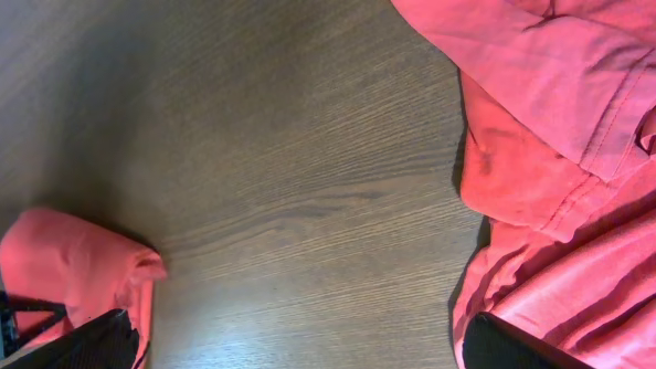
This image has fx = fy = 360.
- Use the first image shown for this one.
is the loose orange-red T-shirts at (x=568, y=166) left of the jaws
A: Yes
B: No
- B: No
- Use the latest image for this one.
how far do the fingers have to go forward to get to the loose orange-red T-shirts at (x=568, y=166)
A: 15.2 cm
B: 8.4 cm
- A: 15.2 cm
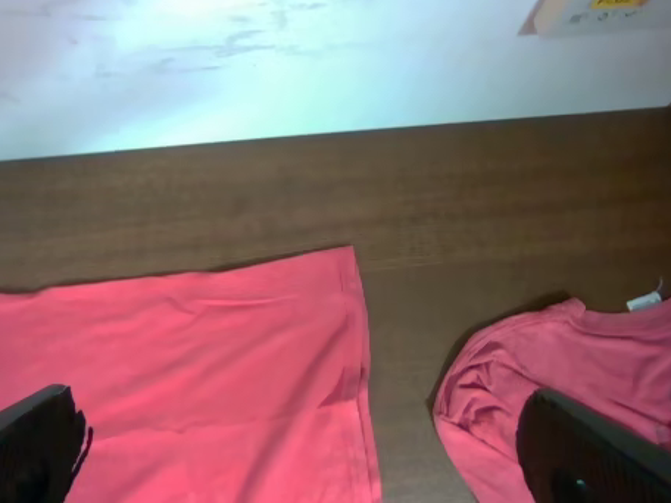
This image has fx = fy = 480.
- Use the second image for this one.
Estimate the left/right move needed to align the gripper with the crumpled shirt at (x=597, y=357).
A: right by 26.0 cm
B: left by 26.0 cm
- A: right by 26.0 cm
